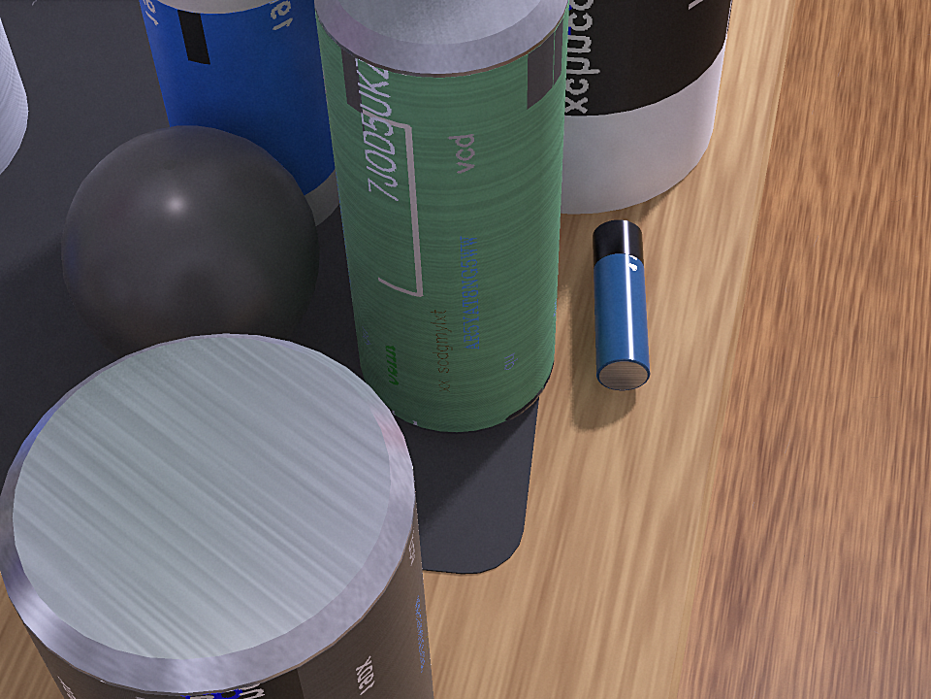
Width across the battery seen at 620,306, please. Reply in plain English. Maybe 0.014 m.
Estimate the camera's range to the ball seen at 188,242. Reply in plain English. About 0.366 m.
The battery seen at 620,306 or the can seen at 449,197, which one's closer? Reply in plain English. Going with the can.
